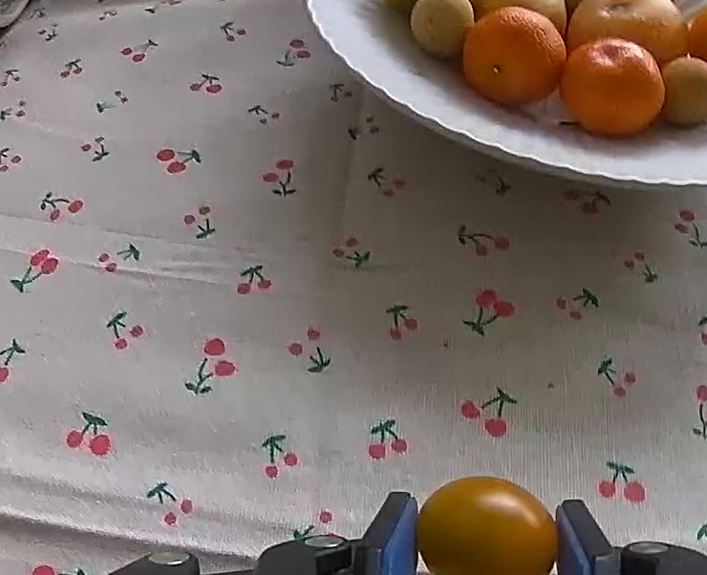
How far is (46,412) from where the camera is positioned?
195 millimetres

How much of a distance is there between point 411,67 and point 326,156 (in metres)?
0.045

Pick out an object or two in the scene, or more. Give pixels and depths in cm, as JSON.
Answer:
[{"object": "small yellow-orange tomato", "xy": [488, 540], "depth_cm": 13.2}]

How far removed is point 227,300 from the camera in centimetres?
22.1

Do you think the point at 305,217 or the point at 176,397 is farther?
the point at 305,217

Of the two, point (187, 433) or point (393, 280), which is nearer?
point (187, 433)

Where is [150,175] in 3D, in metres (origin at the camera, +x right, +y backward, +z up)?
(-0.075, -0.253, 0.041)

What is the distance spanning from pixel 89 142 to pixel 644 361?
0.219 meters

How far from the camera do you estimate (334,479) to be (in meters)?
0.185

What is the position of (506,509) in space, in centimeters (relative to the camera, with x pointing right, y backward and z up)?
(3.0, -13.5, -4.4)

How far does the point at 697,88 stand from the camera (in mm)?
239

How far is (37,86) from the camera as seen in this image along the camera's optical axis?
286mm

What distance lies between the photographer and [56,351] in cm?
20.8

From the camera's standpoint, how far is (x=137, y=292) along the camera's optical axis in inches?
8.71

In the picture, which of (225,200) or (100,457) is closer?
(100,457)

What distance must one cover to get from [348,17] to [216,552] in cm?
19.2

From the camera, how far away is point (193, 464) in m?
0.187
